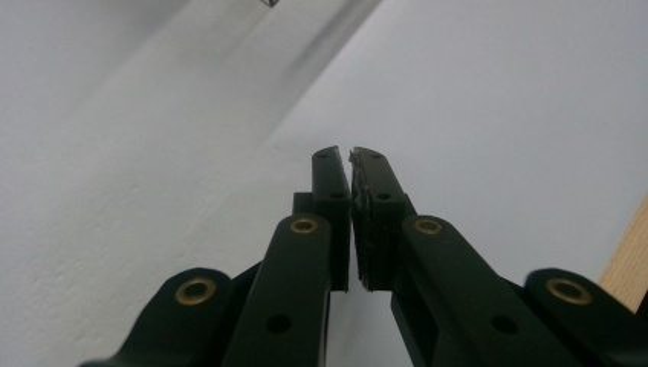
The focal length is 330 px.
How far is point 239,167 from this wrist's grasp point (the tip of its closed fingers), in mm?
46

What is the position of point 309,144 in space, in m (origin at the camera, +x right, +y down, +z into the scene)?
(-0.006, -0.016, 0.136)

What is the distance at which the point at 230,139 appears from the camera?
0.442 ft

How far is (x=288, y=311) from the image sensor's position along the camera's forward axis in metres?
0.056

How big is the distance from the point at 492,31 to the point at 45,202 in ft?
0.664

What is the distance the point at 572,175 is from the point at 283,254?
5.25 inches

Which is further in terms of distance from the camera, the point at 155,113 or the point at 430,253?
the point at 155,113

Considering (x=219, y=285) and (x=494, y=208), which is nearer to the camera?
(x=219, y=285)

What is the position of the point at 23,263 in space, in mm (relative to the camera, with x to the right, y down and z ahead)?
(-110, 29, 120)

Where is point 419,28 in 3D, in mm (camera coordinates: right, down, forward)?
(44, -71, 151)

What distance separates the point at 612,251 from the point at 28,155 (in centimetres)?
23.5

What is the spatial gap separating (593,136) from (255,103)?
14.6cm

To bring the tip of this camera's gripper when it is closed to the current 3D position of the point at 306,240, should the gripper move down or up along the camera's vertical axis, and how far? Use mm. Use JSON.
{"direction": "down", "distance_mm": 17}

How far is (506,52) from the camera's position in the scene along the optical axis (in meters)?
0.150

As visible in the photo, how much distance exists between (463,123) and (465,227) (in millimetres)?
44

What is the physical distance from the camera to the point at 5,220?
0.124 metres

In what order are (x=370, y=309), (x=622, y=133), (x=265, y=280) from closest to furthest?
(x=265, y=280), (x=370, y=309), (x=622, y=133)

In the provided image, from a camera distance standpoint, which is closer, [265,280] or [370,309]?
[265,280]

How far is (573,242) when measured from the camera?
0.431 ft

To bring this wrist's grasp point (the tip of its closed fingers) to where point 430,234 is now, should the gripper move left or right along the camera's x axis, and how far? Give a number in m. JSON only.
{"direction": "right", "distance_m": 0.019}

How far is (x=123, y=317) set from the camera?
118 millimetres

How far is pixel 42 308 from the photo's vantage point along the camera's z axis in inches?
4.61

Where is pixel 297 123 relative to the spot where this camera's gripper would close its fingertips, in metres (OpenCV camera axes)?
(-0.016, -0.020, 0.030)

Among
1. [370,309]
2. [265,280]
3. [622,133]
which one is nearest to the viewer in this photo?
[265,280]

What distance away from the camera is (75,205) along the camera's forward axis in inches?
4.95

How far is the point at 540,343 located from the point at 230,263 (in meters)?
0.100

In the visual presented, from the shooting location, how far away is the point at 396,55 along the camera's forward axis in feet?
0.483
